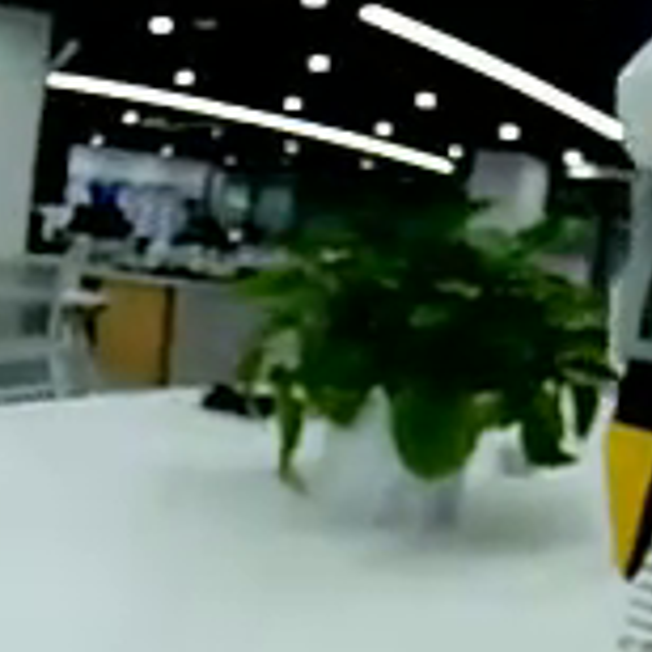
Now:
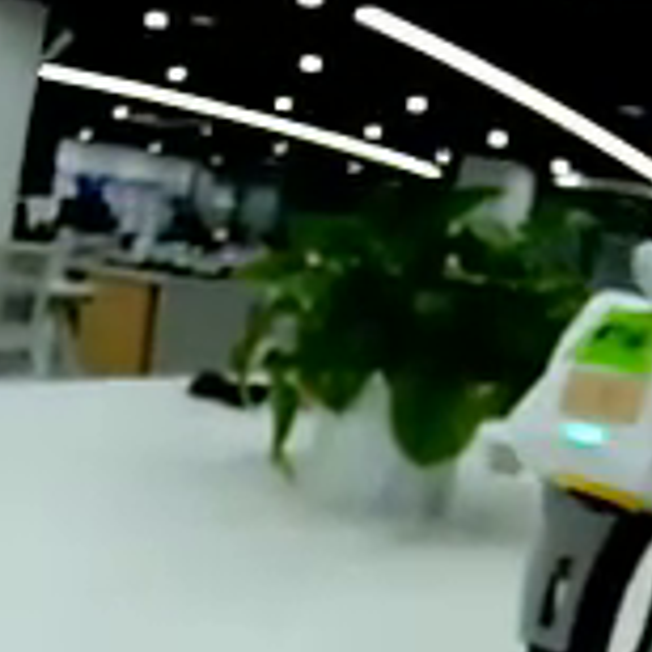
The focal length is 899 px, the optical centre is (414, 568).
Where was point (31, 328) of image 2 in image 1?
[48, 338]
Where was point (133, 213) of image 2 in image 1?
[148, 218]
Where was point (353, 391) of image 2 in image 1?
[356, 405]
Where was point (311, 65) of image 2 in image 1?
[319, 64]
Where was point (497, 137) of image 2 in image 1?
[508, 131]
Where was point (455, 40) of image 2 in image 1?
[461, 35]
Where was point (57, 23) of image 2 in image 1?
[62, 32]
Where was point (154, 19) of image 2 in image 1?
[159, 24]
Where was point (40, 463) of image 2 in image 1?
[53, 484]
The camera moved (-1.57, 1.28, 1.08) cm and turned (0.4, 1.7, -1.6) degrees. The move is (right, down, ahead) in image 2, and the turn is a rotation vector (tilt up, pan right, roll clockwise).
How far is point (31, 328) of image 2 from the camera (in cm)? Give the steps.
Same point in image 1: (48, 338)
Lens distortion: too large to triangulate
Estimated depth ≈ 286.7 cm
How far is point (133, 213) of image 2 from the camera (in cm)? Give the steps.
Same point in image 1: (148, 218)
Lens distortion: too large to triangulate
Estimated depth ≈ 552.3 cm
